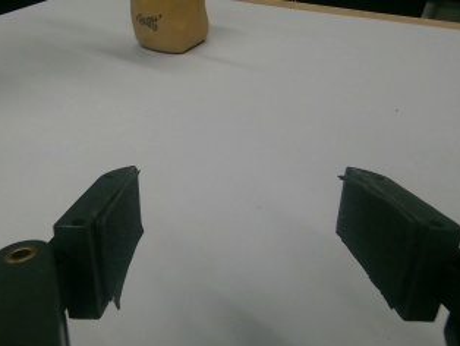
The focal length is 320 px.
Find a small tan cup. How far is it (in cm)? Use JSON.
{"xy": [169, 24], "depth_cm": 31.6}
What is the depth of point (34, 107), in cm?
27.6
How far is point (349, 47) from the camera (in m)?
0.320
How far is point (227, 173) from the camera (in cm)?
19.7
